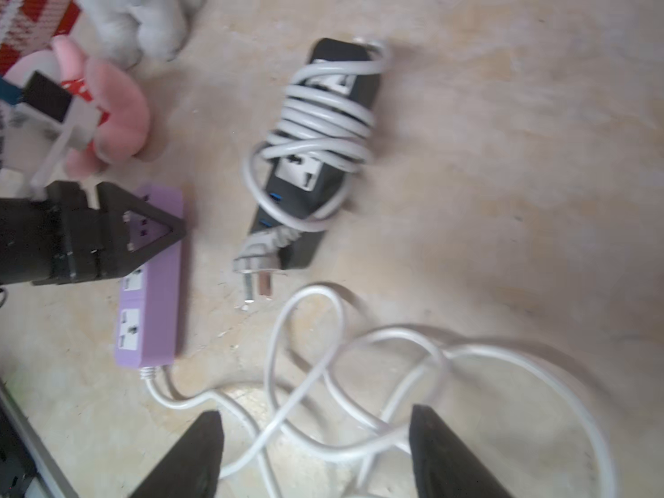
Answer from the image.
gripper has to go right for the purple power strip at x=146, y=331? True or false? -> False
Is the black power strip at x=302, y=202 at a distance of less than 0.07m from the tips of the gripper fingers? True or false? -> False
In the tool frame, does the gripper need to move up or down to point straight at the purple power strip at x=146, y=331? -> Down
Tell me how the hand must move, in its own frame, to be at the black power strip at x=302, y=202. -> 0.010m left, 0.025m up, 0.161m forward
